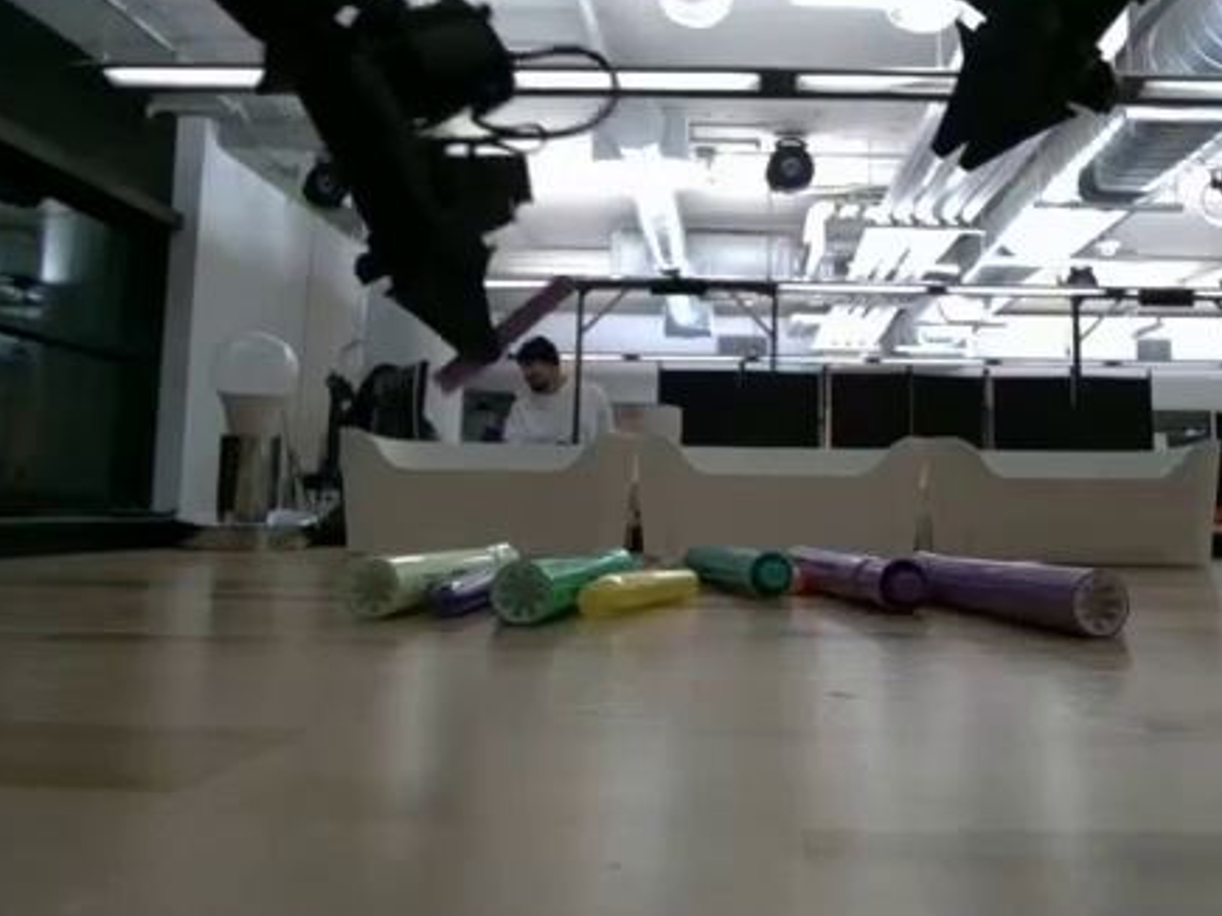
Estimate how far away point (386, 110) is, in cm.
55.7
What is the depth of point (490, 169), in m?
0.60
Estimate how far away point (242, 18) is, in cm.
55.1
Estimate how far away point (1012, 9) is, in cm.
48.5
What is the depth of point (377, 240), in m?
0.58
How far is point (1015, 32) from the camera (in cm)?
48.9
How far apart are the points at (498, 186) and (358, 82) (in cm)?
10.1
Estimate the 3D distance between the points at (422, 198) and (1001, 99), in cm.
35.7
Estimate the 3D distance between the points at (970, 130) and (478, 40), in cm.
32.2
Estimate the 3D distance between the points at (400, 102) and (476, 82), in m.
0.06
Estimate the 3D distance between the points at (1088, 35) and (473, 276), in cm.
40.4
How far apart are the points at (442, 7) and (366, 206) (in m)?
0.15
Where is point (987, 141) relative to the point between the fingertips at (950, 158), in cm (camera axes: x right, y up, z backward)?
2.6, 1.3, -0.6
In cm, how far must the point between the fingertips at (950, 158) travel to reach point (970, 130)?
3.9
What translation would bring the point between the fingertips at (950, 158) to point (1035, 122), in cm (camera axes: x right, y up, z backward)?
5.3, 2.1, 0.9
